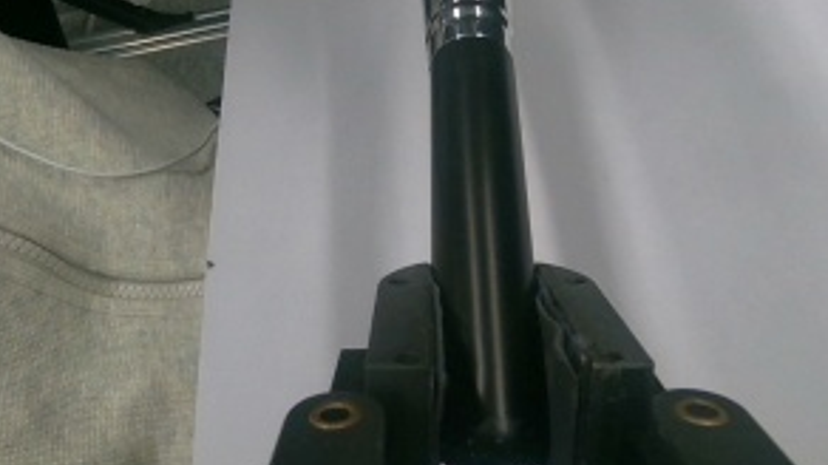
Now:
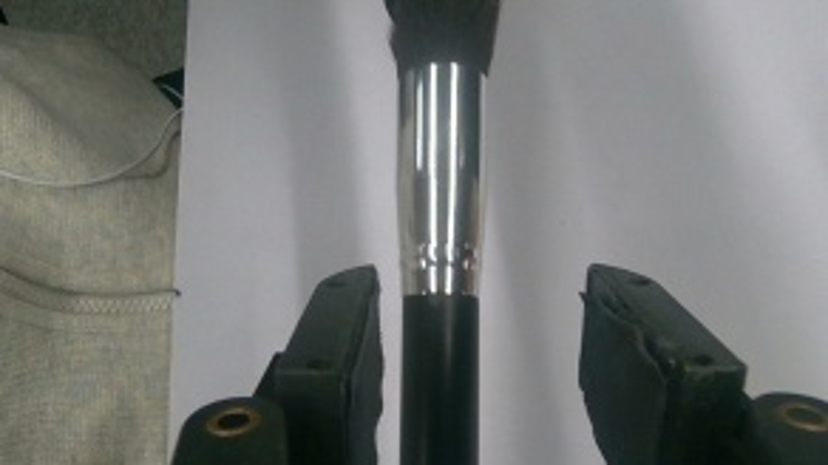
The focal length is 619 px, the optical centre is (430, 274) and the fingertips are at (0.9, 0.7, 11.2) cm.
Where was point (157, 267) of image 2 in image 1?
[195, 255]
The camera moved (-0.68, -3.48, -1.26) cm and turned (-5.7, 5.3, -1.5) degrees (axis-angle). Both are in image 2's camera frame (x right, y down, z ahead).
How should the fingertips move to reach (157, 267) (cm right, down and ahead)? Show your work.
In image 1: (195, 255)
Lens distortion: small
Corrected for the turn = (195, 255) rotated by (5.7, -5.3, 1.5) degrees = (126, 184)
Shift in y = 184 - 267 = -83 px
Pixels from centre = 184 - 274 = -90 px
Depth = (focal length · move down - pixels from centre · move ahead) / shift = (619 · (-3.48) - (-90) · (-1.26)) / (-83) = (-2154.12 - 113.4) / (-83) = -2267.52 / (-83) = 27.3 cm
Right of the camera = (x - centre x) · depth / focal length = (157 - 430) · 27.3 / 619 = -12.0 cm
Down from the camera = (y - centre y) · depth / focal length = (267 - 274) · 27.3 / 619 = -0.3 cm
Offset = (right, down, depth) - fingertips = (-12.0, -0.3, 27.3) - (0.9, 0.7, 11.2) = (-12.9, -1.0, 16.1) cm
If I closed now, would that point be between the fingertips? no
